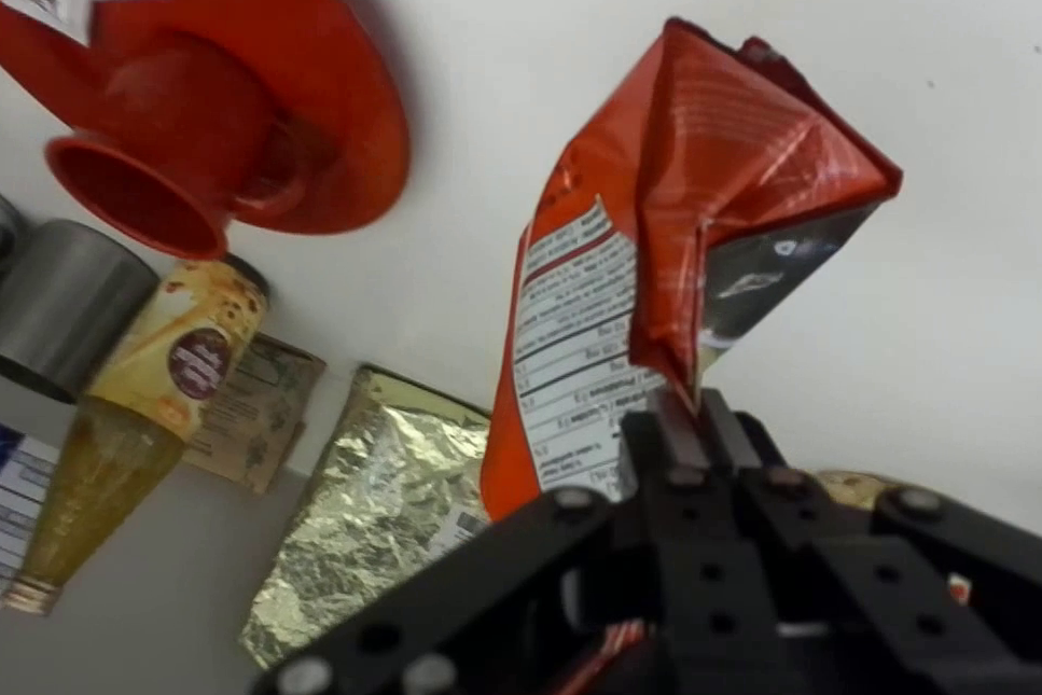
From the camera's own point of view, is the mug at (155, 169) toward its right or left? Answer in JSON.
Answer: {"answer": "left"}
Switching sharp focus from the mug to the packet at (716, 182), should the focus distance move farther or nearer? Answer in JSON.
Answer: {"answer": "nearer"}
Would 'it's to the left of the packet at (716, 182)' be a correct hint for locating the mug in this photo? Answer in JSON.
Answer: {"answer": "yes"}
Suppose the packet at (716, 182) and the bottle at (175, 358) swapped positions. From the camera's view, which side of the bottle at (175, 358) would the packet at (716, 182) sit on, left or right? Answer in JSON.
Answer: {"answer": "left"}
Someone ordered these by distance from the lens, farthest first: the packet at (716, 182), then the mug. Is that correct or wrong? Answer in JSON.
Answer: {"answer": "wrong"}
